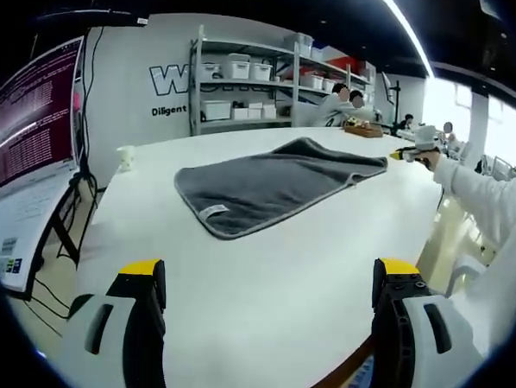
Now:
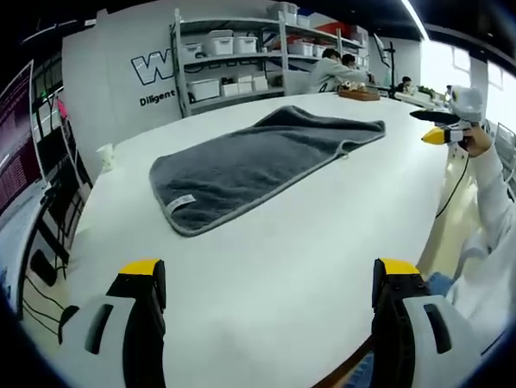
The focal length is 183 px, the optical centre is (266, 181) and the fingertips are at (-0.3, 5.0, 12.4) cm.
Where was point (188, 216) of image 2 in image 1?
[225, 222]
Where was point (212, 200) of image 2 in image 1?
[245, 211]
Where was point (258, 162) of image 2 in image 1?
[282, 184]
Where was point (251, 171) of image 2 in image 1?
[277, 191]
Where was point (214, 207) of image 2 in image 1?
[248, 217]
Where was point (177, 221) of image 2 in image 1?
[213, 226]
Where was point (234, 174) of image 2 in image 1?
[262, 192]
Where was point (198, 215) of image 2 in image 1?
[235, 222]
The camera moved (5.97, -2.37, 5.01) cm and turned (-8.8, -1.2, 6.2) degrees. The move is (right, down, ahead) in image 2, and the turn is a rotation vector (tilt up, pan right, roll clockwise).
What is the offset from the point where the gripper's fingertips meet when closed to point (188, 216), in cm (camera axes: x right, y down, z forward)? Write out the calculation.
Same point in image 1: (225, 222)
Lens distortion: too large to triangulate
Estimated depth ≈ 25.8 cm
Right of the camera ≈ -11.8 cm
Down from the camera ≈ 5.3 cm
From the fingertips = (right, down, depth) - fingertips = (-11.8, 5.3, 25.8) - (-0.3, 5.0, 12.4) = (-11.5, 0.3, 13.4) cm
If I closed now, would that point be between the fingertips? no
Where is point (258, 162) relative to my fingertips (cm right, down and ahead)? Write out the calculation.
Same point in image 1: (282, 184)
Lens distortion: small
With the camera's turn undone = (282, 184) rotated by (8.8, 1.2, -6.2) degrees = (285, 154)
Disparity in x = 285 - 258 = 27 px
Pixels from centre = 285 - 266 = 19 px
Depth = (focal length * move right - pixels from centre * move ahead) / disparity = (183 * 5.97 - 19 * 5.01) / 27 = (1092.51 - 95.19) / 27 = 997.32 / 27 = 36.9 cm
Right of the camera = (x - centre x) * depth / focal length = (258 - 266) * 36.9 / 183 = -1.6 cm
Down from the camera = (y - centre y) * depth / focal length = (162 - 181) * 36.9 / 183 = -3.8 cm
From the fingertips = (right, down, depth) - fingertips = (-1.6, -3.8, 36.9) - (-0.3, 5.0, 12.4) = (-1.3, -8.8, 24.5) cm
If I closed now, would that point be between the fingertips? no
